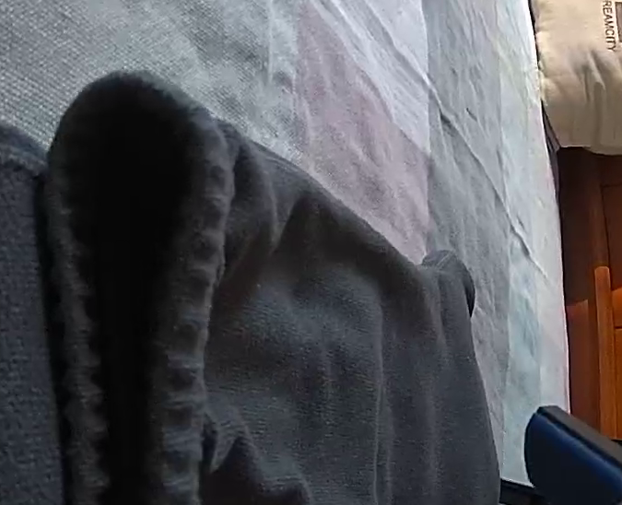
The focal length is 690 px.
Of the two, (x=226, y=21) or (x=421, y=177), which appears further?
(x=421, y=177)

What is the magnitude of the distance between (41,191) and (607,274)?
112.5cm

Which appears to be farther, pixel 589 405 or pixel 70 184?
pixel 589 405

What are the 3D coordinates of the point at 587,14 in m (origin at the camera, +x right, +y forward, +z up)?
(0.454, 1.018, 0.390)

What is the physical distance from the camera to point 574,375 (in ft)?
3.47

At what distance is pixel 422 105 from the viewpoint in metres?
0.43

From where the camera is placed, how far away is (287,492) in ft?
0.60

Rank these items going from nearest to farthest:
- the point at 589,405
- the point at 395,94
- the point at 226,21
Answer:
the point at 226,21 < the point at 395,94 < the point at 589,405

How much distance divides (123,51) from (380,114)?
20.1 centimetres

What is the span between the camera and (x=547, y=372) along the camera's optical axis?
0.81 m

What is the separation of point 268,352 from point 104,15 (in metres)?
0.10

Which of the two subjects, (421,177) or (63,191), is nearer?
(63,191)

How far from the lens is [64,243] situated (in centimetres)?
9.9

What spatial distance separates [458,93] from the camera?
518 millimetres

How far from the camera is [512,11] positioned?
0.90 meters

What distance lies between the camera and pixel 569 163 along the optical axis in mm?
1165

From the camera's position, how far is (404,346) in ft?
0.80

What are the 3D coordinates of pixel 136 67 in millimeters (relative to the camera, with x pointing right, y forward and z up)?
(-47, 178, 50)

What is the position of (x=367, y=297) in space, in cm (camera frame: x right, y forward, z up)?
(1.9, 22.7, -1.5)

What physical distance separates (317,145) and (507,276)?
0.39 m

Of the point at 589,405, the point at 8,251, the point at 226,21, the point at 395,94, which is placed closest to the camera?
the point at 8,251

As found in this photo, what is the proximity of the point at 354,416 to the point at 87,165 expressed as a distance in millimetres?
133

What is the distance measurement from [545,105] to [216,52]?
0.95 metres
